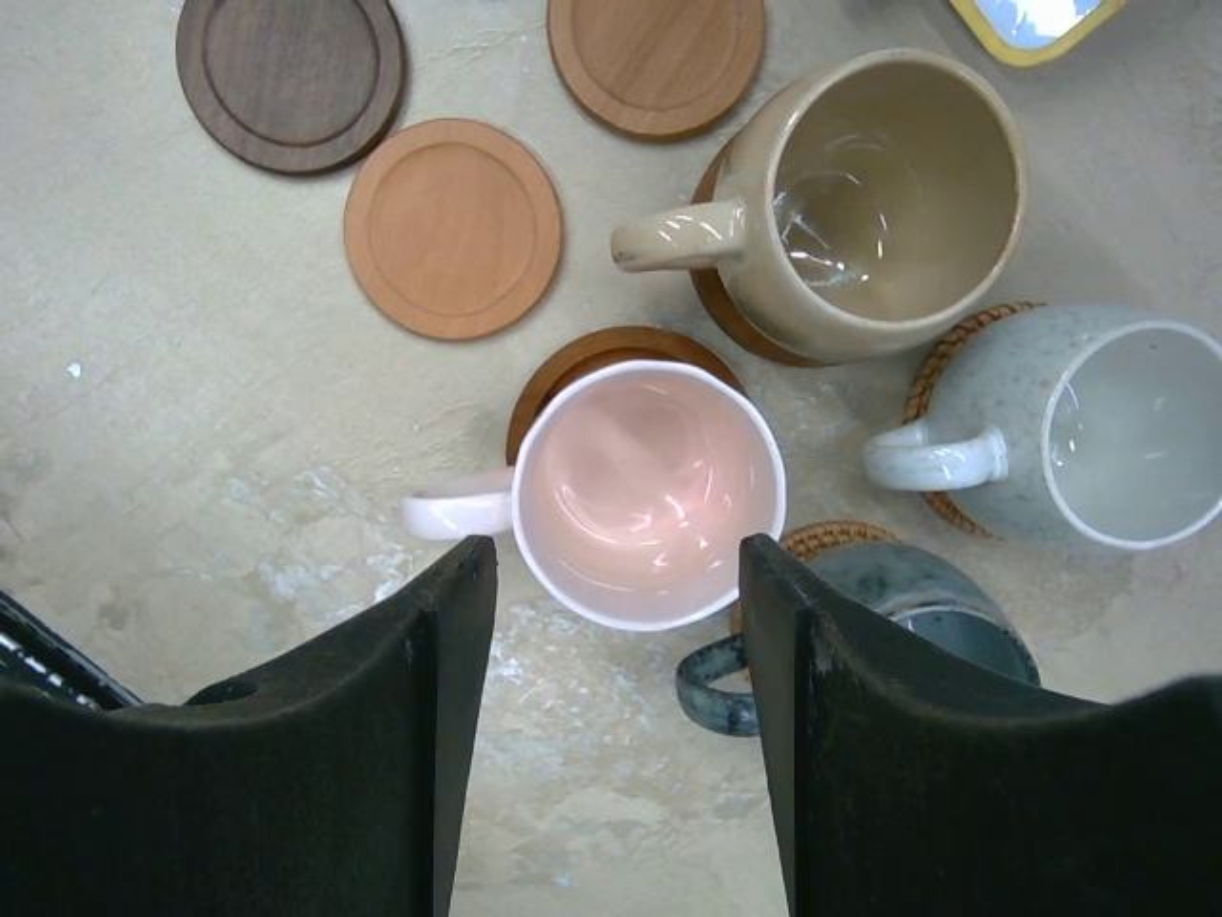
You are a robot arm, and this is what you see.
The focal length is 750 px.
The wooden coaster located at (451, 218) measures 3.5 in across.
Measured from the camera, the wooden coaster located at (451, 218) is 12.2 in away.
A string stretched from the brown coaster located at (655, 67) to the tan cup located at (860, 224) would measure 4.2 in.
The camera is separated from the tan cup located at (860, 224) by 12.1 in.
